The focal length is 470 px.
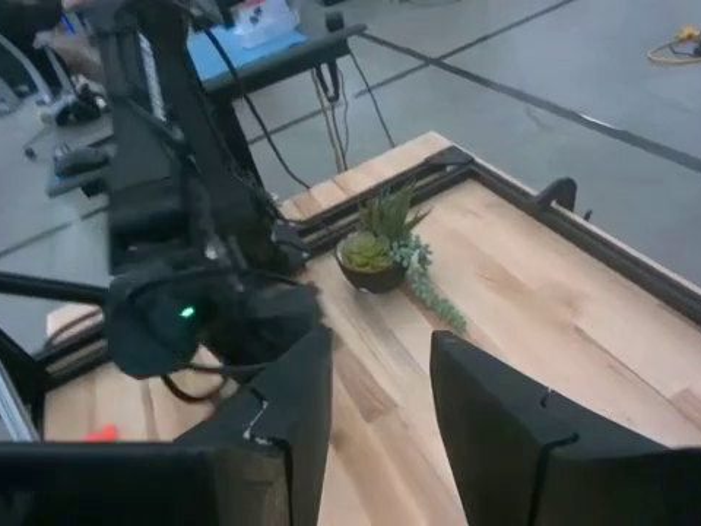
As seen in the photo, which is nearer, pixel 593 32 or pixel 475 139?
pixel 475 139

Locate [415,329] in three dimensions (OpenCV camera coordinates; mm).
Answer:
(80, 83, 593)

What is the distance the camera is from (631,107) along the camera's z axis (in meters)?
2.459

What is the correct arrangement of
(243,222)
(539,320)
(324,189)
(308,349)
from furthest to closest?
(324,189), (243,222), (539,320), (308,349)

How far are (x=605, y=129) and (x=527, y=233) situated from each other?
207.3cm

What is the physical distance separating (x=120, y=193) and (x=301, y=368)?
344 mm

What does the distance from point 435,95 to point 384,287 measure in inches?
105.70

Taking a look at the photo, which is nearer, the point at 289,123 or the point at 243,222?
the point at 243,222

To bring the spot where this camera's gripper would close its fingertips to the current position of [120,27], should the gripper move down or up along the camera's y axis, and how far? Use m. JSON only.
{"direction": "up", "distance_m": 0.219}

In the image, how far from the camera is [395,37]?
12.846ft

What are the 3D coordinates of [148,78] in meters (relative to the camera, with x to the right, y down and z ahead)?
(-0.173, -0.157, 0.397)

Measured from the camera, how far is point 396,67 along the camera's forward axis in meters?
3.490

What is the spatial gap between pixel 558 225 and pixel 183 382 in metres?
0.549

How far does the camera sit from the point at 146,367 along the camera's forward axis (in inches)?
13.03

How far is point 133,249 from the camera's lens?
370 millimetres

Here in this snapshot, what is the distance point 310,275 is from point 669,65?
2923 mm

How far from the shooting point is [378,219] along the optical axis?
2.036 ft

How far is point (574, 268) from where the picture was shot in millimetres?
611

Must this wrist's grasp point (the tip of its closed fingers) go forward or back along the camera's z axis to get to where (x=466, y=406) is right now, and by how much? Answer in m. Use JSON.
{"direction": "back", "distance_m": 0.027}

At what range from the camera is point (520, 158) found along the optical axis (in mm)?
2354

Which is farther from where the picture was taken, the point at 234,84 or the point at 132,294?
the point at 234,84

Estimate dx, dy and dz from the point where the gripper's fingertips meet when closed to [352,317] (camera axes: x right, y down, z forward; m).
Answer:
(-0.005, 0.053, 0.520)

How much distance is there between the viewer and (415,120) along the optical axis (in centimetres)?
285.6

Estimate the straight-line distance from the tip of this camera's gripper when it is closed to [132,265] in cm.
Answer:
30.6

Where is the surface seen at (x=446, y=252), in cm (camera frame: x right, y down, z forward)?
(13.6, -1.6, 68.2)

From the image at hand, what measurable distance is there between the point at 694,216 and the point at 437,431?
183.5 centimetres

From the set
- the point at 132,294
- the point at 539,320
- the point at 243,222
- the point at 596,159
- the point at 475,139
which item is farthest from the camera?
the point at 475,139
